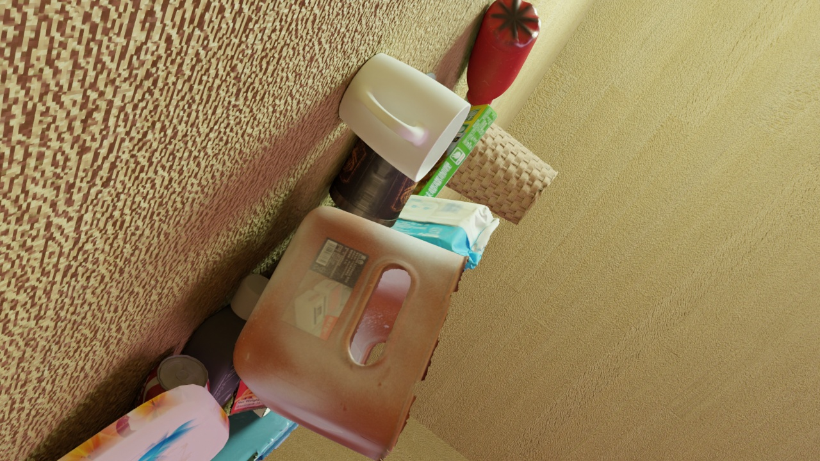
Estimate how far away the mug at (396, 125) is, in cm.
49.3
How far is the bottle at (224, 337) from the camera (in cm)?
58.7
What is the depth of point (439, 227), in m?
0.650
